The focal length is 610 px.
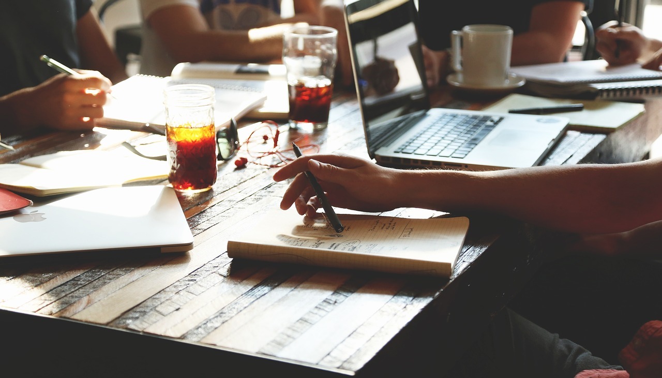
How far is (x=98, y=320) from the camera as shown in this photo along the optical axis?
0.64 metres

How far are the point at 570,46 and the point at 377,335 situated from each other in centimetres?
187

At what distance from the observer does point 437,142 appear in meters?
1.21

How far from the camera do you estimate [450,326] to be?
722 millimetres

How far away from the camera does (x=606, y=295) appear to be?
129 centimetres

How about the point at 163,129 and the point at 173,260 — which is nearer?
the point at 173,260

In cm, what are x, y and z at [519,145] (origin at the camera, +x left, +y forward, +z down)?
(-37, 118, -9)

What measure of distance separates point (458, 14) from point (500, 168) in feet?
4.57

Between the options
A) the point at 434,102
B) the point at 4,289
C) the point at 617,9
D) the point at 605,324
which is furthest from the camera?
the point at 617,9

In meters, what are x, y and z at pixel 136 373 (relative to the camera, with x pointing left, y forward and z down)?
(0.21, 0.65, 0.20)

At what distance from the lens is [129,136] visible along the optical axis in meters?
1.31

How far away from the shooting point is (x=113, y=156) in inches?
44.9

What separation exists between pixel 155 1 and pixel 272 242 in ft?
5.78

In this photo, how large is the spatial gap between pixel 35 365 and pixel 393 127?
81cm

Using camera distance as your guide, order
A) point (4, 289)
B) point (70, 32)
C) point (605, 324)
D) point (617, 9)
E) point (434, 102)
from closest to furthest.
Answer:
point (4, 289) → point (605, 324) → point (434, 102) → point (70, 32) → point (617, 9)

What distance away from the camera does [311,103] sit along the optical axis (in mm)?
1353

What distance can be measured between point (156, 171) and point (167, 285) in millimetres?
394

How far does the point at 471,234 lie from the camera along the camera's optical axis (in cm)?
85

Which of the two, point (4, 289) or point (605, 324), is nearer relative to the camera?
point (4, 289)

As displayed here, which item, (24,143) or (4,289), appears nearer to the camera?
(4,289)

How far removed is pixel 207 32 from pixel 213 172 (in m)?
1.21

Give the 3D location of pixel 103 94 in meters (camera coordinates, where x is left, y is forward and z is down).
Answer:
(0.51, 1.35, -0.21)

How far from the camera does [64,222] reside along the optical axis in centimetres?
84
